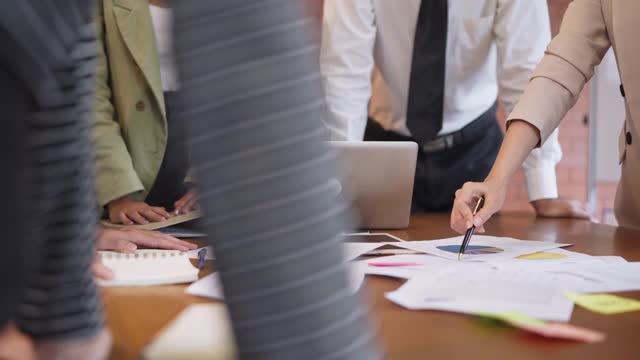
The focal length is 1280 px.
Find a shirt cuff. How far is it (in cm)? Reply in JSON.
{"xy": [541, 182], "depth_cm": 331.2}
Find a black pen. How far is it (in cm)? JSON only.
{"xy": [470, 229], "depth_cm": 255.5}
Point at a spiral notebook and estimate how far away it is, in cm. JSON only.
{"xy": [148, 268], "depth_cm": 229.2}
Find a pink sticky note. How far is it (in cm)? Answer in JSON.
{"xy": [563, 331], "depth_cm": 186.1}
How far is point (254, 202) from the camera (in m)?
1.326
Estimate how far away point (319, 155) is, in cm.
133.0
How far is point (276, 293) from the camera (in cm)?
132.7
